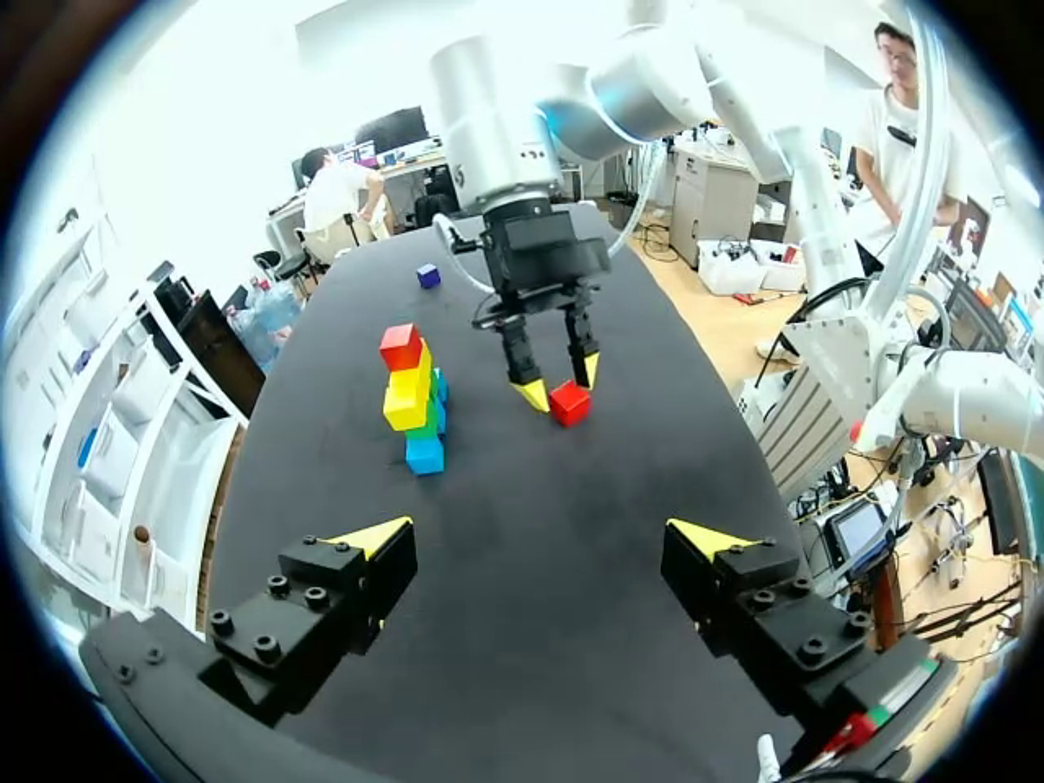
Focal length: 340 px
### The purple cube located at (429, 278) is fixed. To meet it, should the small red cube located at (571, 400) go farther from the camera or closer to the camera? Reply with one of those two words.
Farther.

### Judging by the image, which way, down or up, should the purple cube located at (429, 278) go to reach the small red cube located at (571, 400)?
Down.

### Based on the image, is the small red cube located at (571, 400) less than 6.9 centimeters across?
Yes.

